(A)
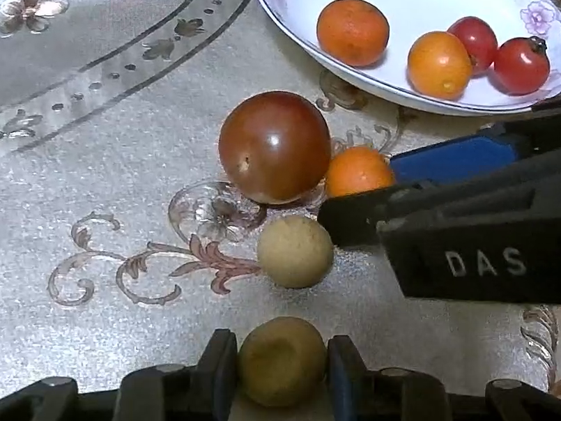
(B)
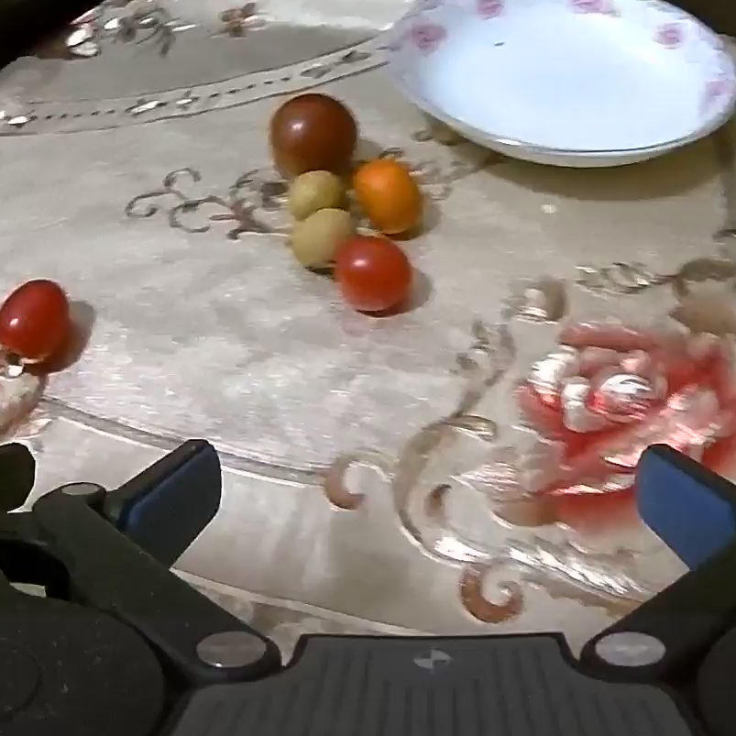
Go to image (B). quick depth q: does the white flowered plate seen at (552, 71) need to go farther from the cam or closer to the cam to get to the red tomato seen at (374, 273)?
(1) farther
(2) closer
(2)
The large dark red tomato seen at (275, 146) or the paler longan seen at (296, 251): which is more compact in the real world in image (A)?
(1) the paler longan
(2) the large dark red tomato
(1)
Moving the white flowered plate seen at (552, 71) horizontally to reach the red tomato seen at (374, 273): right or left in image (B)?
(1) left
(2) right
(1)
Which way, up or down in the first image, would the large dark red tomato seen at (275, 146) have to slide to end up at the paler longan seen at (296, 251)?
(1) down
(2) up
(1)
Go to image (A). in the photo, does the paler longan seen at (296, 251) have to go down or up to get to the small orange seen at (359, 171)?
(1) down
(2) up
(2)
